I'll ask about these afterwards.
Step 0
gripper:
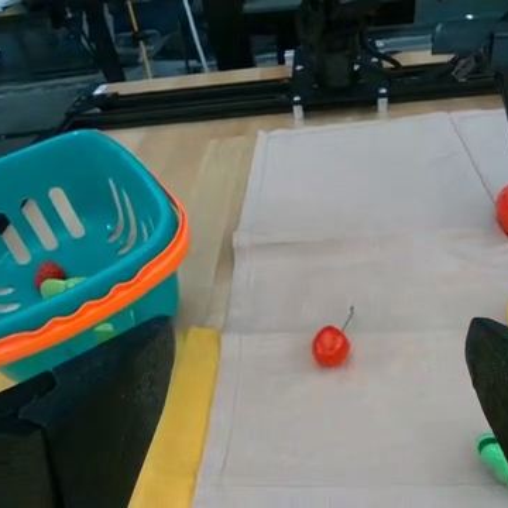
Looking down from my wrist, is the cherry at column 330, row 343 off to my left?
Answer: no
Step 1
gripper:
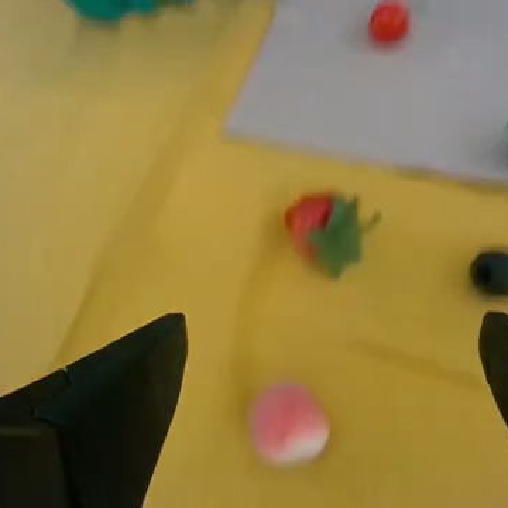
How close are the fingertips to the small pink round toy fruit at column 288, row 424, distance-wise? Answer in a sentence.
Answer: Right now, the small pink round toy fruit at column 288, row 424 is 0.077 metres from the gripper tips.
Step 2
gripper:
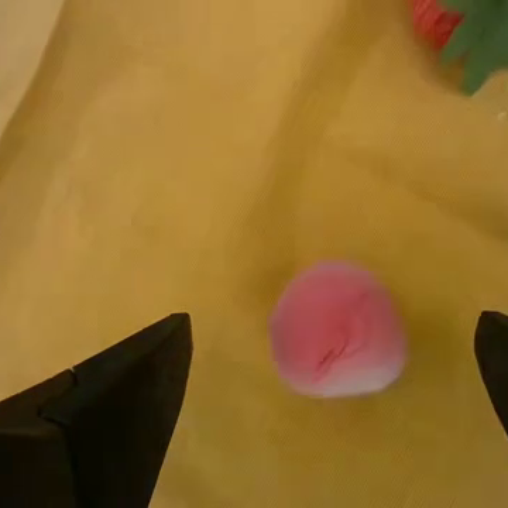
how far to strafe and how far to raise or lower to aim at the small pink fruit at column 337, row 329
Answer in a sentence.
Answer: In its own frame, the gripper should go toward the small pink fruit at column 337, row 329 by 0.002 metres to the right and 0.007 metres up.
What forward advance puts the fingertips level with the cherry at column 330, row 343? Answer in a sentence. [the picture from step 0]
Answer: Moving straight along its axis, the tool tip reaches the level of the cherry at column 330, row 343 after 0.161 metres.
